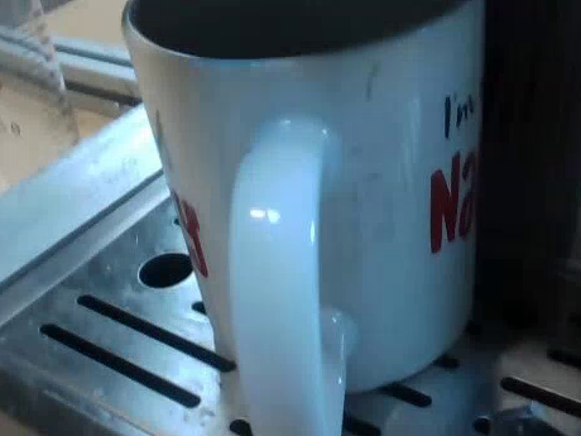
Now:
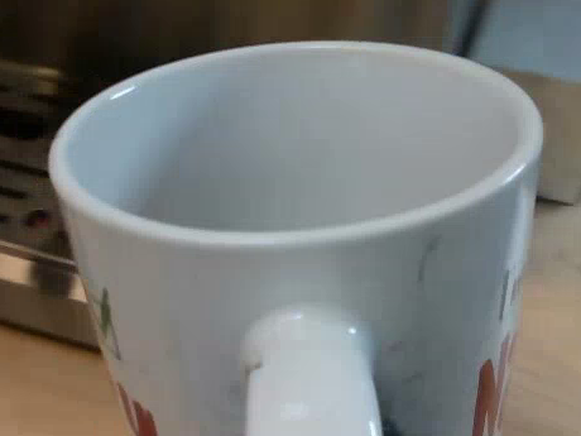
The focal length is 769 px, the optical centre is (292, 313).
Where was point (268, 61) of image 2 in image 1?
out of view
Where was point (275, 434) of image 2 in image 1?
moved
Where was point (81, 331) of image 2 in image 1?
out of view
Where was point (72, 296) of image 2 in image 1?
out of view
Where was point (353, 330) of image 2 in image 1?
moved
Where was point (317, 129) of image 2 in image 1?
out of view
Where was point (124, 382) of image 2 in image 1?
moved
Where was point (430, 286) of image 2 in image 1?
moved
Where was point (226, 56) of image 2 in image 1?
out of view
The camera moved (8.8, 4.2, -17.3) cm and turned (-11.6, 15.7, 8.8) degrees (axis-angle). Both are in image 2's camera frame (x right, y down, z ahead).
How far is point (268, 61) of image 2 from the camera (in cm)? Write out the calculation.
In image 1: out of view, so can't triangulate
Depth by eye: about 15.9 cm
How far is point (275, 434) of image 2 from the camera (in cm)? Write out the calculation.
In image 1: it moved, so can't triangulate
Depth by eye: about 9.2 cm
